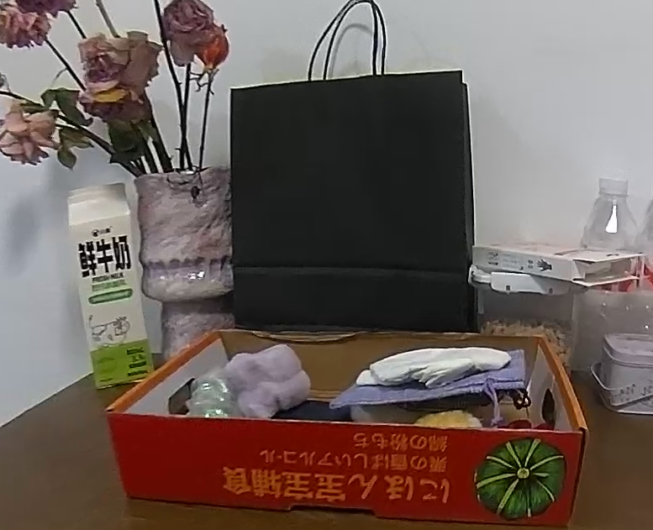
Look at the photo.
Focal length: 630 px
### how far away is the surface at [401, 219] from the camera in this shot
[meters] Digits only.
0.621

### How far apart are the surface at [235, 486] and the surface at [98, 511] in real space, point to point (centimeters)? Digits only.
11.1

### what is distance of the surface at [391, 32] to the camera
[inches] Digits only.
27.8

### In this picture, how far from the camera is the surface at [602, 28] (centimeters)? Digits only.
63.0

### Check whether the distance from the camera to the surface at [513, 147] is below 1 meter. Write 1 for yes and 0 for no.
1

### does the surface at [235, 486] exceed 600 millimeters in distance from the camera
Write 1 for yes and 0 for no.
0

